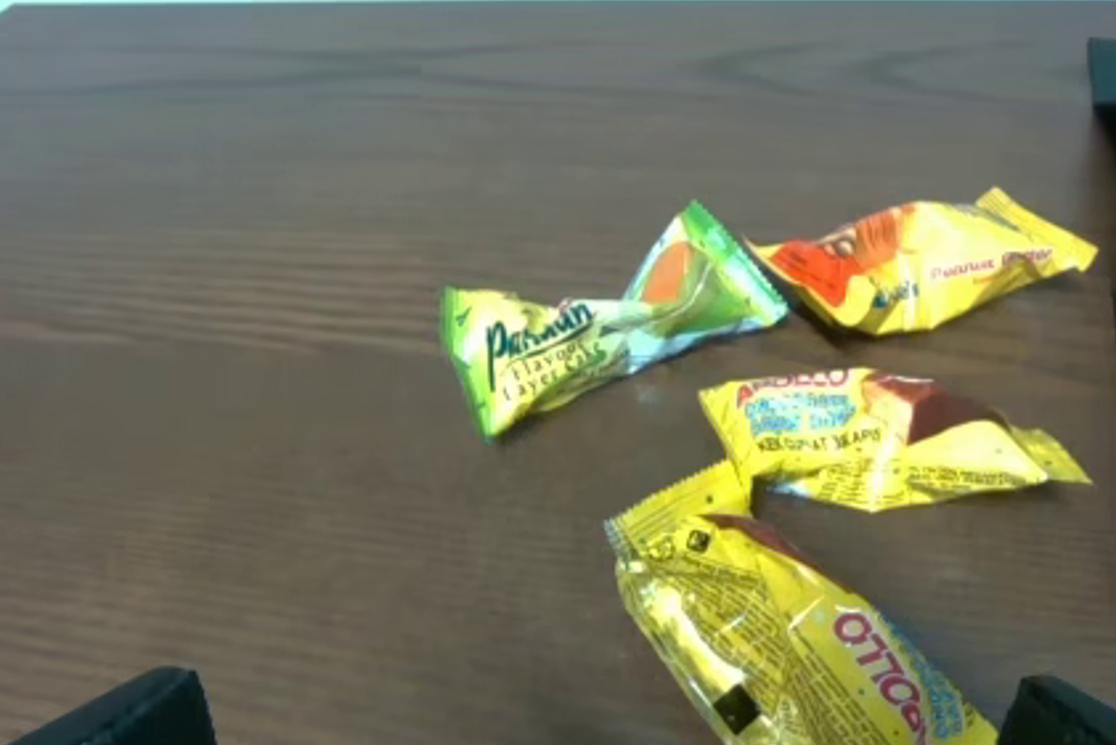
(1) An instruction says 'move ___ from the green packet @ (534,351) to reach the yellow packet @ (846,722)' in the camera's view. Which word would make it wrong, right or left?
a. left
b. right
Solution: a. left
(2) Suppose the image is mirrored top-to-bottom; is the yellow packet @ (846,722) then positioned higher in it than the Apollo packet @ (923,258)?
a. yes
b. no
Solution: a. yes
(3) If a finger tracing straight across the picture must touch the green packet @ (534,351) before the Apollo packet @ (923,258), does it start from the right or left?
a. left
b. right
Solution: a. left
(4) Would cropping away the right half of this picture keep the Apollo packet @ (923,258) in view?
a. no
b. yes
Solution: a. no
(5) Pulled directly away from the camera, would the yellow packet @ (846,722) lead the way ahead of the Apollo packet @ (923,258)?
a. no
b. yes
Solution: a. no
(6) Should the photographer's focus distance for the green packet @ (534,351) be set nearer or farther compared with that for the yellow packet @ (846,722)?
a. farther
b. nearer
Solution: a. farther
